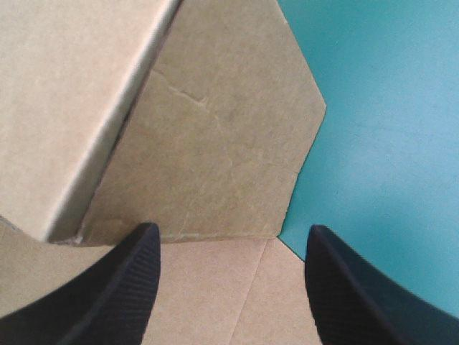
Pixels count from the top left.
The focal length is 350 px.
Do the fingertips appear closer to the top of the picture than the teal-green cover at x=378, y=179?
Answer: No.
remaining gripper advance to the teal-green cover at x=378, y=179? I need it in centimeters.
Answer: It's 11 centimeters.
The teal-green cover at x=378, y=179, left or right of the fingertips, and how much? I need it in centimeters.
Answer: 10 centimeters right to line up with the teal-green cover at x=378, y=179.
